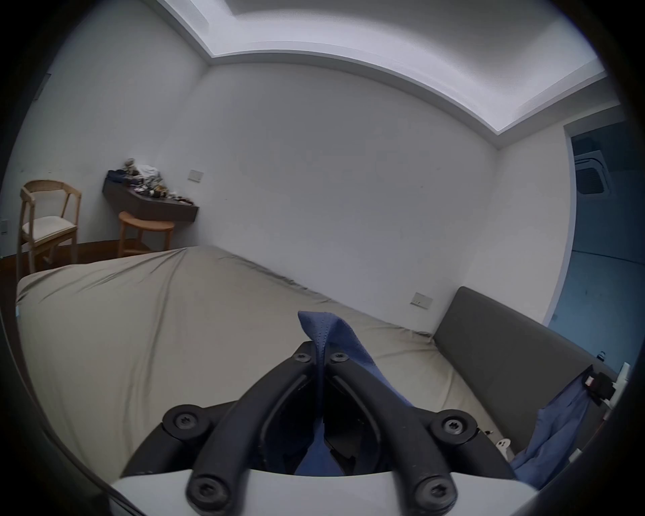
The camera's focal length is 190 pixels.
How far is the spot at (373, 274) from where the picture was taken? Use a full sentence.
From the viewpoint of this photo, the spot at (373, 274) is 1363 mm away.
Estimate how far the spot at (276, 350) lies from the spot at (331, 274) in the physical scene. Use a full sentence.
The vector from the spot at (331, 274) to the spot at (276, 350) has a length of 811 mm.
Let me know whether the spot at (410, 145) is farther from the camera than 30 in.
Yes
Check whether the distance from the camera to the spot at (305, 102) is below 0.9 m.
No
